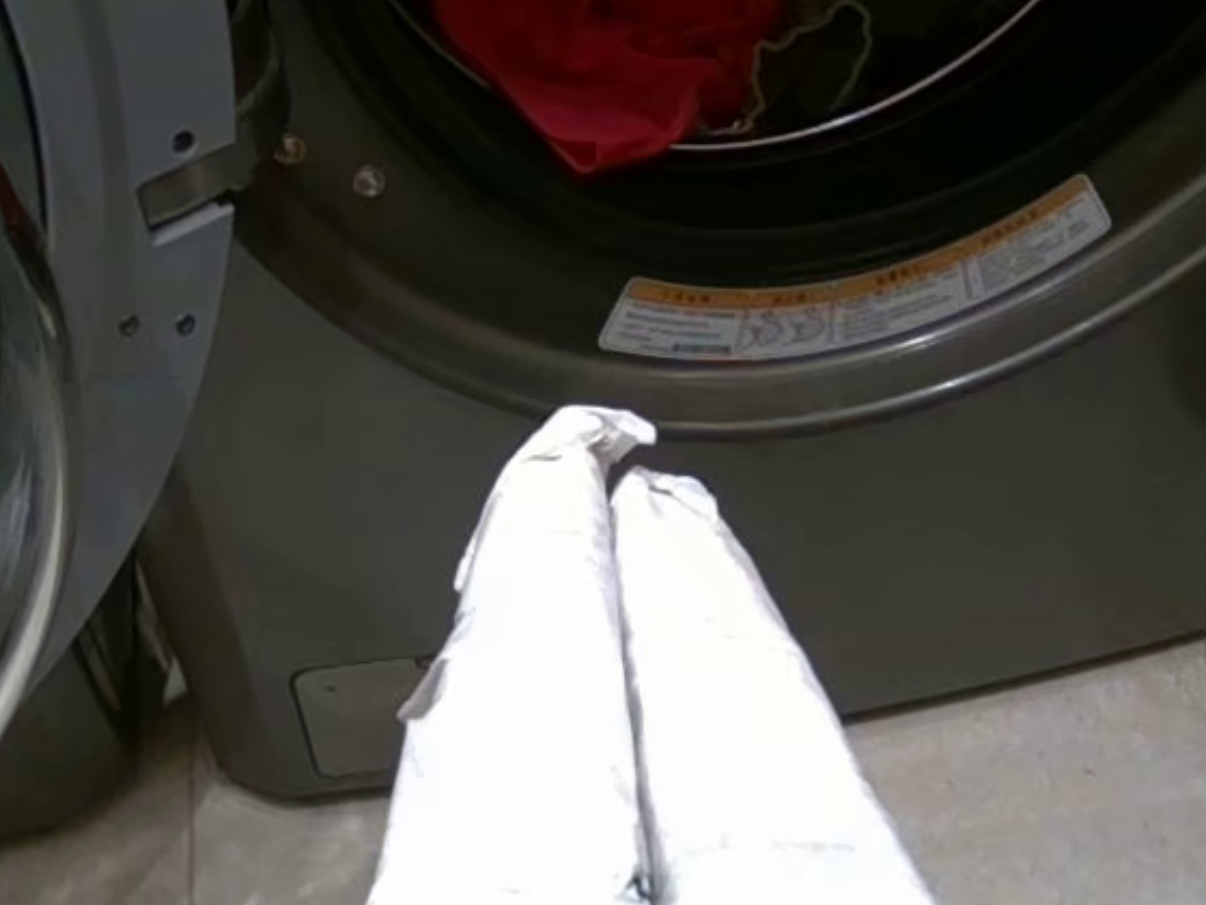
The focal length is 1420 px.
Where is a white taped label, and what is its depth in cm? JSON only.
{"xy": [672, 319], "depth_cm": 63.7}
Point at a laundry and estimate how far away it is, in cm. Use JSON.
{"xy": [614, 50], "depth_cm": 69.7}
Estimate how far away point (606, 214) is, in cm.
61.7
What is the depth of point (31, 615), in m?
0.351
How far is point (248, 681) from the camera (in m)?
0.746
